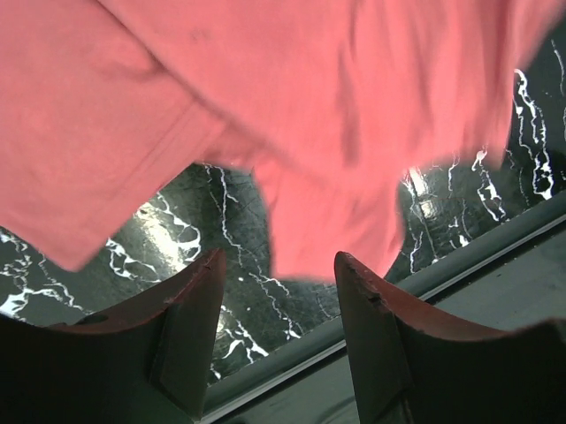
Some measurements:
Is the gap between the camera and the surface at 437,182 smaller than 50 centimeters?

Yes.

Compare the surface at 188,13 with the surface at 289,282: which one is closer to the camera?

The surface at 188,13.

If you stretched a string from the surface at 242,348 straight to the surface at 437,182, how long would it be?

23.9 centimeters.

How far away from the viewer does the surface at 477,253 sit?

35.3 centimeters.

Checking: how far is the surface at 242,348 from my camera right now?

31.7 centimeters.

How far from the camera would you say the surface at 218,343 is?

31.0 centimeters.

